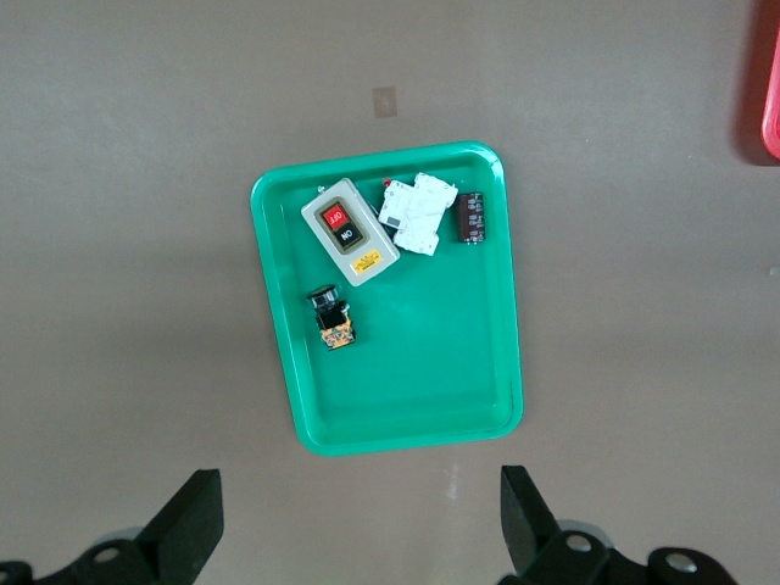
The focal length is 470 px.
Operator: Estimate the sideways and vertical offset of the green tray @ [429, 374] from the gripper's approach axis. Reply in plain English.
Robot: It's 5.2cm right and 6.2cm down.
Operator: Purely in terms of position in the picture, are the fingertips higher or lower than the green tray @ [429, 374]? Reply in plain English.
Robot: The fingertips are lower in the picture.
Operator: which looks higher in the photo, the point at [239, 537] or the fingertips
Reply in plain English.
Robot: The fingertips are higher in the photo.
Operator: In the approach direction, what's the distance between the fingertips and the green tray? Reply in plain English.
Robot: About 38.8cm, forward only.
